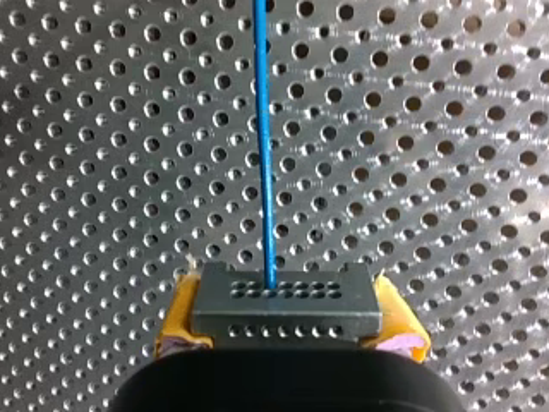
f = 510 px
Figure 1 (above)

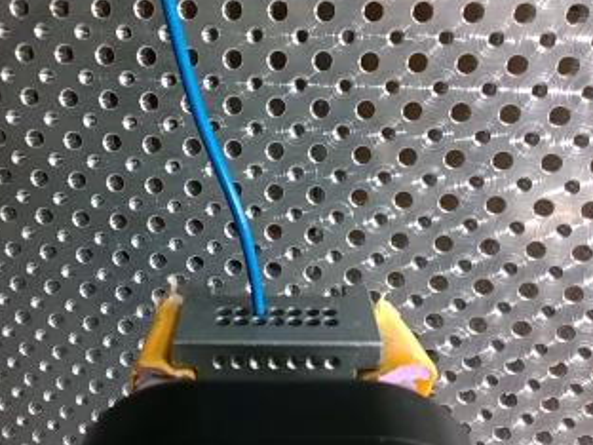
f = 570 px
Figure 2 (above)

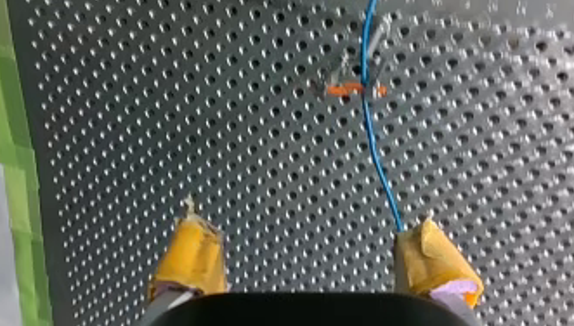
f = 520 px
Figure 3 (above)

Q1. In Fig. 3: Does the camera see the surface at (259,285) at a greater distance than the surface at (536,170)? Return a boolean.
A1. True

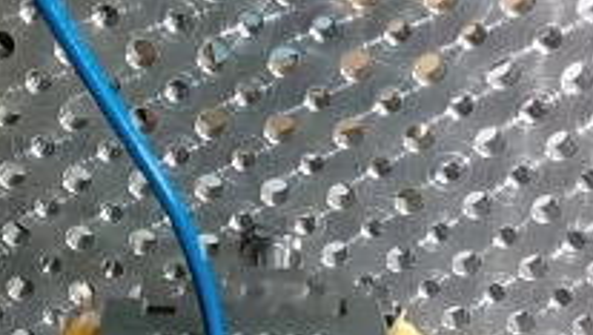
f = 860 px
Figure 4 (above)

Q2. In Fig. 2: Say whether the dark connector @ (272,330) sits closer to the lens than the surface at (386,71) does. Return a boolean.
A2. True

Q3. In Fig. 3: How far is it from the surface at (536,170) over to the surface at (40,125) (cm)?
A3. 46.3

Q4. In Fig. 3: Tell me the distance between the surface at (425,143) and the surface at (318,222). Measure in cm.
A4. 12.8

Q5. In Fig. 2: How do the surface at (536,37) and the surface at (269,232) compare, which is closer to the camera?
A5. surface at (536,37)

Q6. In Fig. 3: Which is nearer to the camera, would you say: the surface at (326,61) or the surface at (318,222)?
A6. surface at (326,61)

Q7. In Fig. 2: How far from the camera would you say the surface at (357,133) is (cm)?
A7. 26.1

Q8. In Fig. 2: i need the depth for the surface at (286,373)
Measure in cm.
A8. 10.2

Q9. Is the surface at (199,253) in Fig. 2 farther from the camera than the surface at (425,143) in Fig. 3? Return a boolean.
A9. False

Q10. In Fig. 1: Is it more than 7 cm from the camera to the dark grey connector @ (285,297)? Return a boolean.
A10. True

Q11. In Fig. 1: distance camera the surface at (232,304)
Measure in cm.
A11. 11.5

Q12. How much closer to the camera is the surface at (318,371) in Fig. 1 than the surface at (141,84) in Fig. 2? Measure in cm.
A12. 18.7

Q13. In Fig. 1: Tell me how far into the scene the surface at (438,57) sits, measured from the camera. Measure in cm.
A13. 25.5

